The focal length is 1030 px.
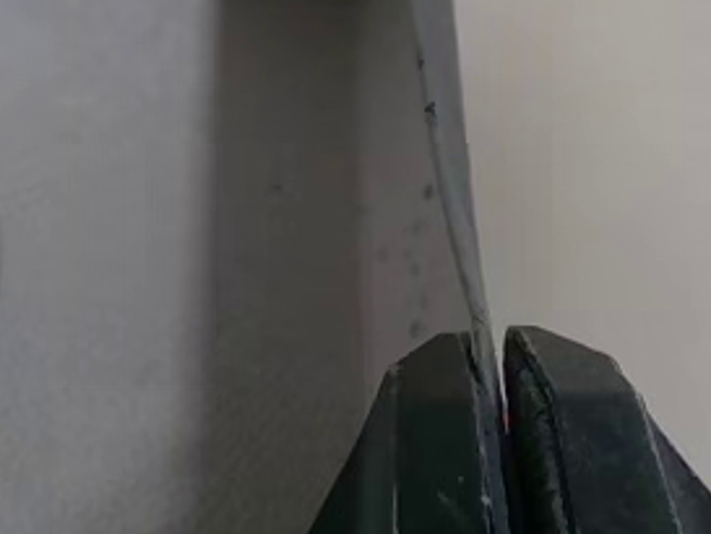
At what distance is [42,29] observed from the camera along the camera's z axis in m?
0.14

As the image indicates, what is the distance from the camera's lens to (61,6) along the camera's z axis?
0.473 ft

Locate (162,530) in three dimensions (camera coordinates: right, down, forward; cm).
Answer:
(-2.0, 2.7, 10.5)

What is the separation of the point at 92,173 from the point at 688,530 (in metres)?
0.09

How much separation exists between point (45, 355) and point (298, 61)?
0.06 metres

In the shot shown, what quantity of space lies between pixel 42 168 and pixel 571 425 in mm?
82

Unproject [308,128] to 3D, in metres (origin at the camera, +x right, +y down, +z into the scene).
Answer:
(-0.007, -0.020, 0.146)

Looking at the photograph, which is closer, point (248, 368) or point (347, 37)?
point (248, 368)

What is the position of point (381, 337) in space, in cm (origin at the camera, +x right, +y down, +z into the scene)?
(0.3, 0.9, 12.7)

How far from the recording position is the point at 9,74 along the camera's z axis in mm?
136

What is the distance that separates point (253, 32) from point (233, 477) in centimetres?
7.1

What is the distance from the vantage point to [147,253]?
12.5cm

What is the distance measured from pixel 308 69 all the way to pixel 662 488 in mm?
99

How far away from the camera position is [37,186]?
0.13m

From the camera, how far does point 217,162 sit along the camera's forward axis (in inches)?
5.42

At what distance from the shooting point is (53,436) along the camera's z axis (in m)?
0.11

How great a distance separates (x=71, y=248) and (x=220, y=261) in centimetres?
1.8

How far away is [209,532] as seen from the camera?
106 mm

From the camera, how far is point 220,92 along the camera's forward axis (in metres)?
0.14
